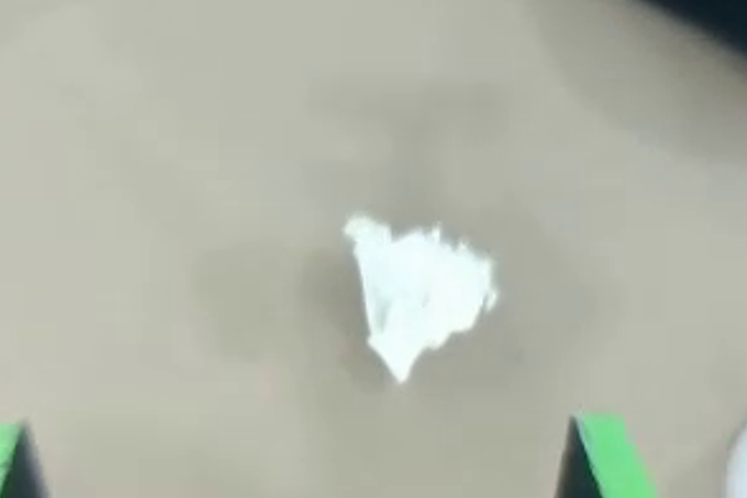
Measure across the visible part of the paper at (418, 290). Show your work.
True size ≈ 6.3 cm
Endpoints: (363, 302), (490, 276)
Size in the image = sqrt((490 - 363)^2 + (302 - 276)^2) = 130 px
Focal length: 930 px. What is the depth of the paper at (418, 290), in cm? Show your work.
Depth = focal length * true size / size in the image = 930 * 6.3 / 130 = 45.1 cm
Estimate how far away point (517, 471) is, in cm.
44.5
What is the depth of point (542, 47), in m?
0.446
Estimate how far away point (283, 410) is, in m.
0.445
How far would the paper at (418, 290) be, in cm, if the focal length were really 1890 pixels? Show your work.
Depth = focal length * true size / size in the image = 1890 * 6.3 / 130 = 91.6 cm
